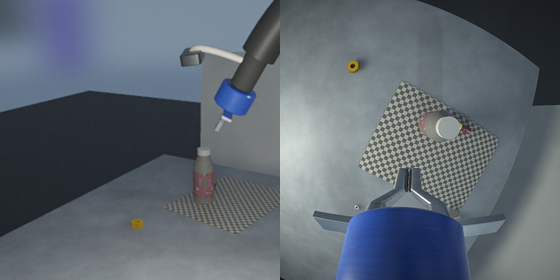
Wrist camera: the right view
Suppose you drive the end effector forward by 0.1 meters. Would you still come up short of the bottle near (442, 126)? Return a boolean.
False
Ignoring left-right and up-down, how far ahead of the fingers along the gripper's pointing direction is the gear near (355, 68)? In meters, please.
0.218 meters.
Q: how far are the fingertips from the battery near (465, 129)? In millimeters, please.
221 millimeters.
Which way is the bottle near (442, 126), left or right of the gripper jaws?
Right.
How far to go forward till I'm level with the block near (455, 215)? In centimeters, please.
9.4 centimeters.
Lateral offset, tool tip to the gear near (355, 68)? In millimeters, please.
Left 118 millimeters.
